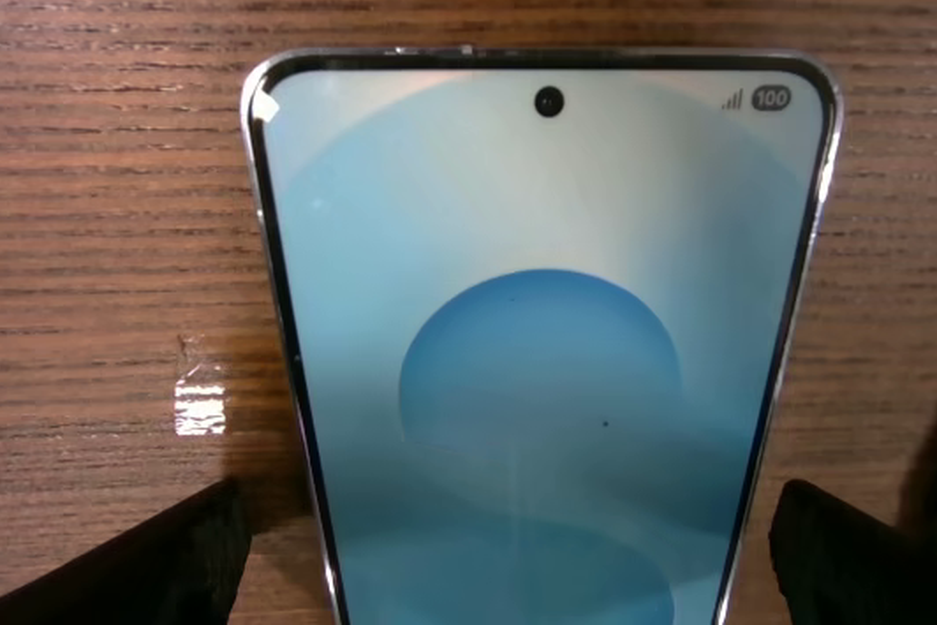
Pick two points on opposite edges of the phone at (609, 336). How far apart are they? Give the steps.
True size: about 7.2 cm
Edge pixels: (282, 336), (788, 336)
Apparent size = 788 - 282 = 506 px
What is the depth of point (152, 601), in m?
0.070
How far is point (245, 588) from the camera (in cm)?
10.5
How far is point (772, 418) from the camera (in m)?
0.098
